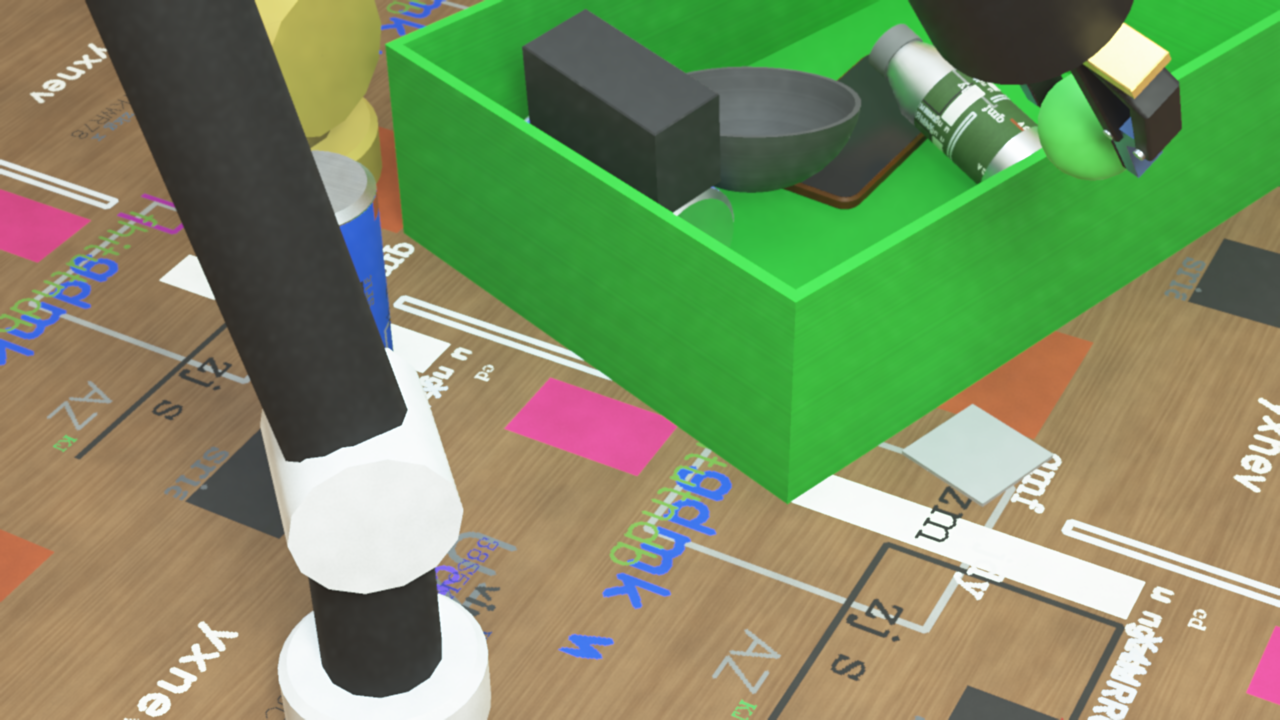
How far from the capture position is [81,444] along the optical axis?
42.21 inches

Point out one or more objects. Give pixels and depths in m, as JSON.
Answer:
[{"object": "box", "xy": [624, 109], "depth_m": 1.070}, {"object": "bowl", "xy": [778, 113], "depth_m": 1.212}]

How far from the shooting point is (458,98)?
1100mm

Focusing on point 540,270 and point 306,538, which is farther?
point 540,270

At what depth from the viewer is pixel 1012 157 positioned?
1.181 metres

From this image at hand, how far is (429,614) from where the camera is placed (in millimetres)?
884

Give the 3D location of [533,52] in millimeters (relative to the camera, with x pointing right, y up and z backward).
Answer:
(-54, 155, -1103)

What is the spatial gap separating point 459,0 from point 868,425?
1.636ft

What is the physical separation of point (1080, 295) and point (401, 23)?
490 millimetres

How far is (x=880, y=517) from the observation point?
40.34 inches

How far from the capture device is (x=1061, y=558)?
39.44 inches

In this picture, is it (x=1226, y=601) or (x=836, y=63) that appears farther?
(x=836, y=63)

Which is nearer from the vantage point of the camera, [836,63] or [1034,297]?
[1034,297]

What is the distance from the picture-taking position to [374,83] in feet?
4.364

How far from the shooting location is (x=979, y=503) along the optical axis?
1.030m

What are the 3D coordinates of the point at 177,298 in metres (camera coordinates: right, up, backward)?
(-0.246, 0.033, -1.164)

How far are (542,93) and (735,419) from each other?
207 millimetres

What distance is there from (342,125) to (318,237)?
48.4cm
